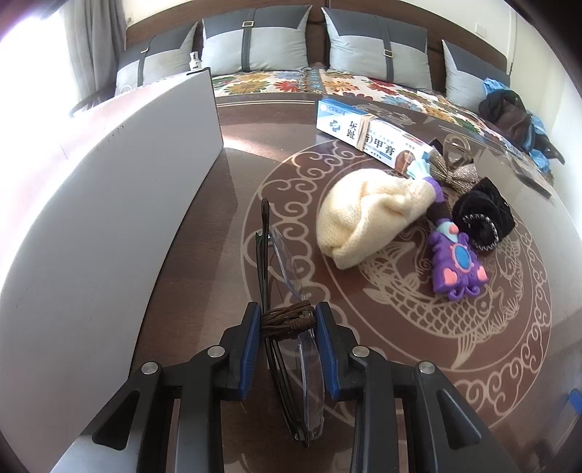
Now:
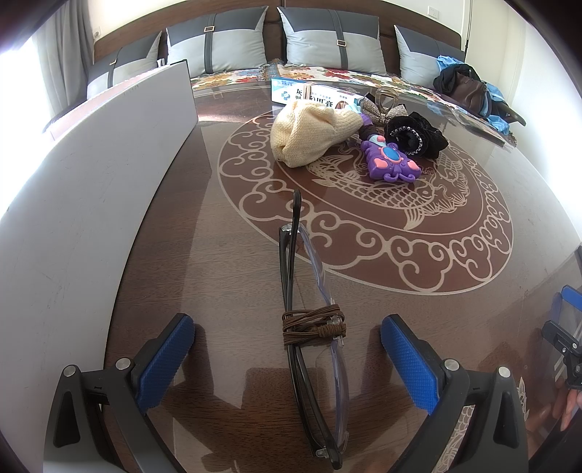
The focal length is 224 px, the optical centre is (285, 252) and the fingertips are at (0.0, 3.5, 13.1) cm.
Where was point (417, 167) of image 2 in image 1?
[484, 274]
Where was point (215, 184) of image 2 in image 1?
[237, 278]
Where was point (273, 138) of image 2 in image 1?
[323, 232]
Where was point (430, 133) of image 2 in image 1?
[501, 214]
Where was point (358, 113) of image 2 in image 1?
[429, 179]
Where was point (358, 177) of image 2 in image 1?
[418, 285]
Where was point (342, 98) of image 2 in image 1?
[408, 147]
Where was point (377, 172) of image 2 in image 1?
[444, 289]
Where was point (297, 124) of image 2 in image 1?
[363, 225]
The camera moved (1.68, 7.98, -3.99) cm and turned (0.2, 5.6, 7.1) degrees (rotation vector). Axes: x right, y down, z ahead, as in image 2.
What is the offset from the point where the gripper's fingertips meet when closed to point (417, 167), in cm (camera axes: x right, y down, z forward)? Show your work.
Same point in image 1: (484, 274)
Lens distortion: too large to triangulate
Depth by eye ≈ 17.0 cm
Right of the camera ≈ 12.3 cm
Down from the camera ≈ -7.8 cm
From the fingertips = (right, down, depth) − fingertips = (12.3, -7.8, 17.0) − (0.0, 3.5, 13.1) = (12.3, -11.3, 3.9) cm
Is that point where the fingertips would close? no
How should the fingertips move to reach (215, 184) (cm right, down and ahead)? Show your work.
Same point in image 1: (237, 278)
Lens distortion: small
Corrected for the turn = (237, 278) rotated by (-0.2, -5.6, -7.1) degrees = (217, 287)
Shift in y = 287 − 184 = 103 px
Pixels from centre = 287 − 252 = 35 px
Depth = (focal length × move down − pixels from centre × move ahead) / shift = (224 × 7.98 − 35 × (-3.99)) / 103 = (1787.52 − (-139.65)) / 103 = 1927.17 / 103 = 18.7 cm
Right of the camera ≈ -6.2 cm
Down from the camera ≈ -6.0 cm
From the fingertips = (right, down, depth) − fingertips = (-6.2, -6.0, 18.7) − (0.0, 3.5, 13.1) = (-6.2, -9.5, 5.6) cm
Is that point where the fingertips would close? no
